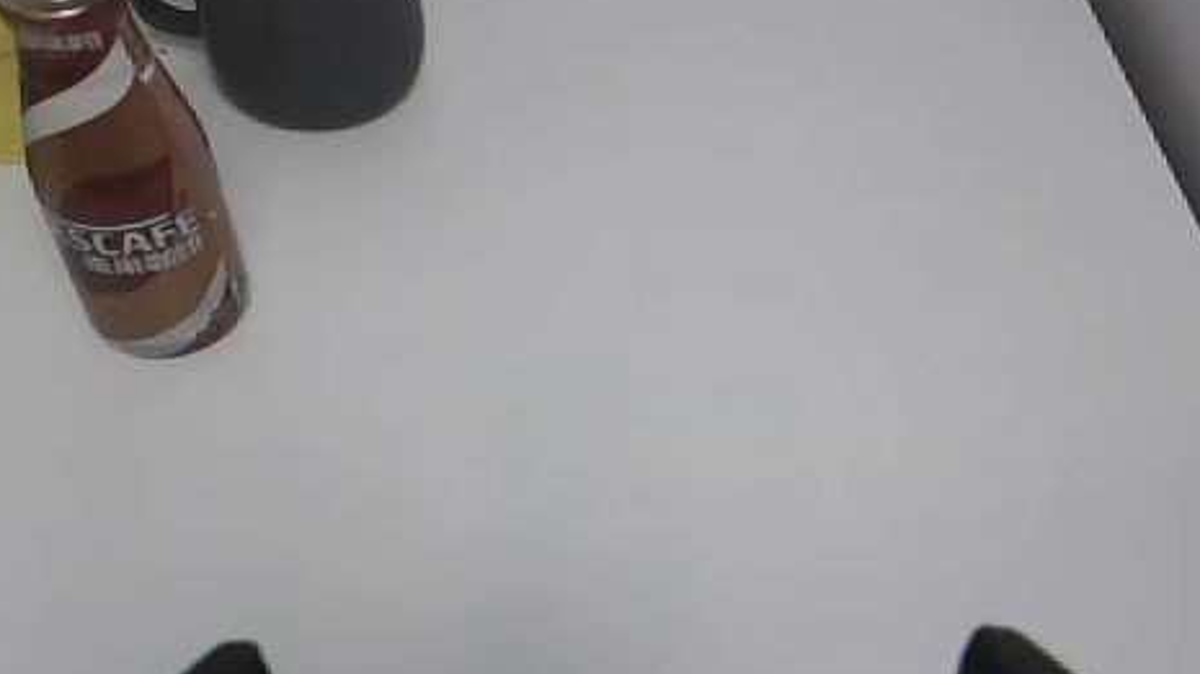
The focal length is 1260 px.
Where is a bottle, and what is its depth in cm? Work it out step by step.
Location: (122, 169)
Edge pixels: (28, 145), (182, 93)
Apparent size = √((182 - 28)² + (145 - 93)²) = 163 px
Physical size ≈ 4.7 cm
Distance from the camera = focal length × physical size / apparent size = 1260 × 4.7 / 163 = 36.3 cm
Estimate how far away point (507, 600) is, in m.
0.389
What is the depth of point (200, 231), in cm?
40.8
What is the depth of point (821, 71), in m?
0.553
